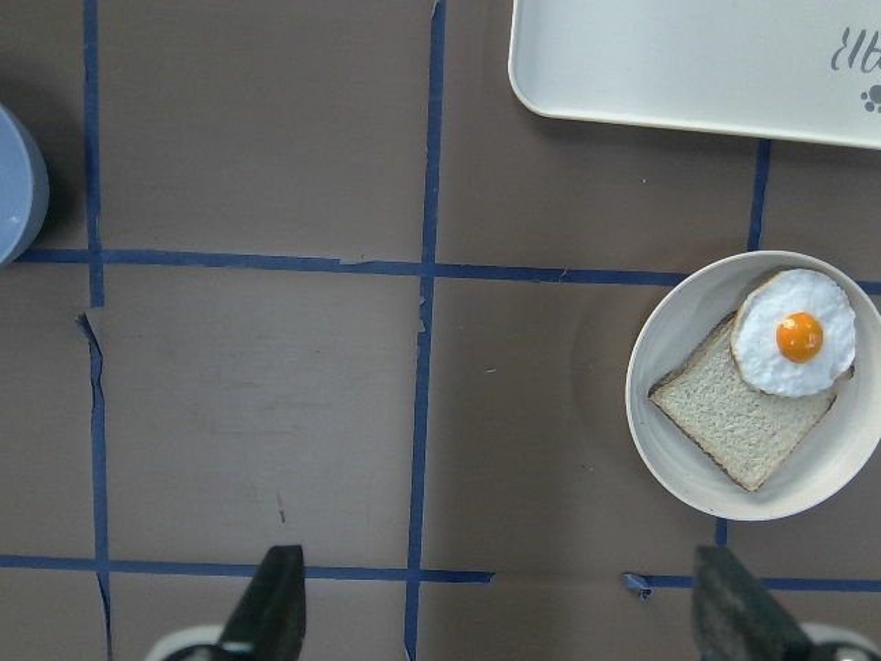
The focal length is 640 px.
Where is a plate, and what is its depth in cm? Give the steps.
Pixel: (836, 448)
Edges: (752, 252), (752, 519)
Apparent size = 519 − 252 = 267 px
True size ≈ 20.1 cm
Distance = focal length × true size / apparent size = 640 × 20.1 / 267 = 48.2 cm
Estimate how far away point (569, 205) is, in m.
0.471
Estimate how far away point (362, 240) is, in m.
0.471
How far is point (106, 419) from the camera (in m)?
0.482
